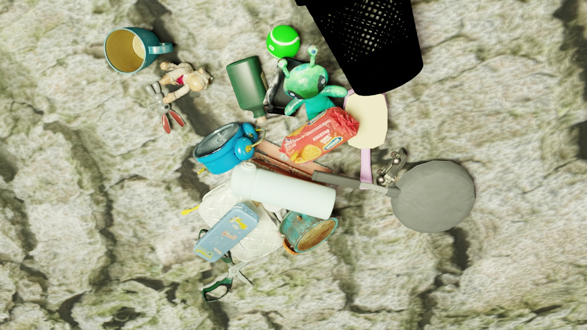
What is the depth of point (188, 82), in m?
0.831
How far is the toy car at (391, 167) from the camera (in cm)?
89.0
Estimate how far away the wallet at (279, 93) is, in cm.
83.6
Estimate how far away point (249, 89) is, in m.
0.825
